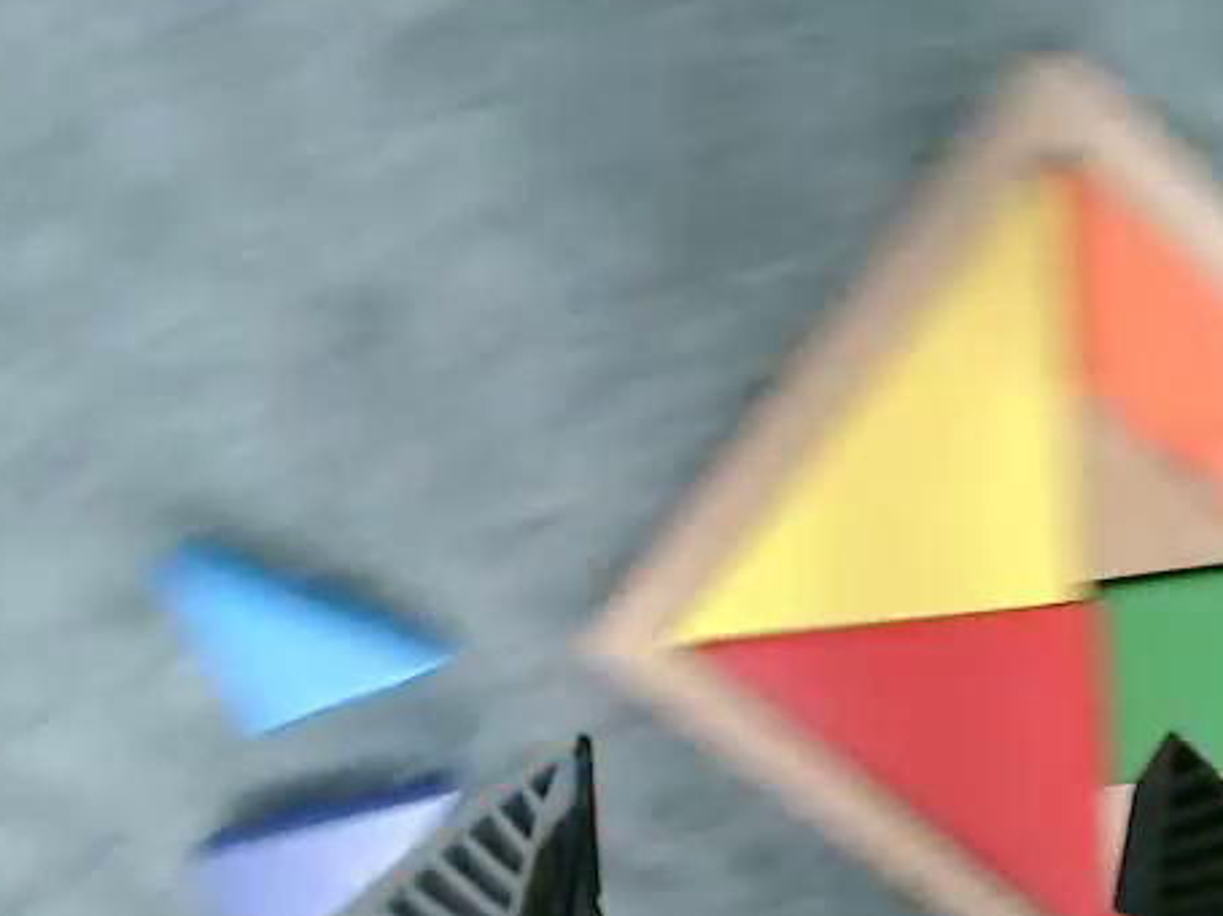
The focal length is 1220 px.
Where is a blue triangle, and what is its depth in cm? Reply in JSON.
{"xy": [286, 650], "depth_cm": 21.0}
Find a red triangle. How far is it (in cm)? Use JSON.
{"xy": [968, 717], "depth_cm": 20.8}
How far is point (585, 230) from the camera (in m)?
0.198
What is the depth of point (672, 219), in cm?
19.6
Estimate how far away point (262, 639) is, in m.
0.209
